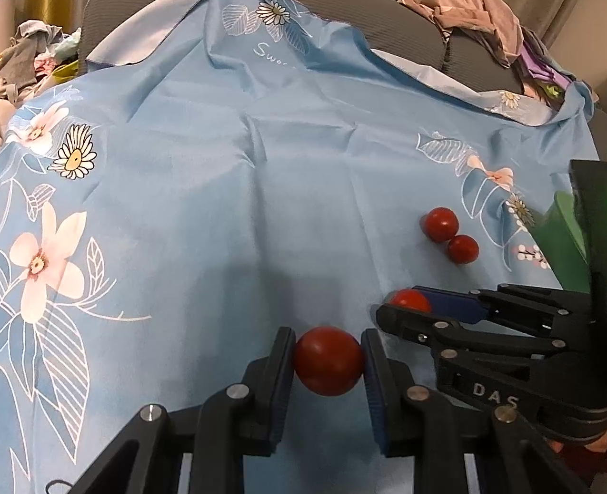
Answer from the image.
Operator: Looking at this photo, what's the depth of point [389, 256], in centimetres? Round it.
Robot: Approximately 22 centimetres.
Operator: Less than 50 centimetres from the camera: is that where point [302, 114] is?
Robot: Yes
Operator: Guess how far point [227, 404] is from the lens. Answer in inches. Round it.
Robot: It's 3 inches away.
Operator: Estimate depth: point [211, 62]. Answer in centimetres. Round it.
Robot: The depth is 35 centimetres.
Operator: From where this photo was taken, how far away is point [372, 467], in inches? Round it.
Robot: 5 inches.
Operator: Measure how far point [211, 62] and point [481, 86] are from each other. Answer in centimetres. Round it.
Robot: Approximately 59 centimetres.
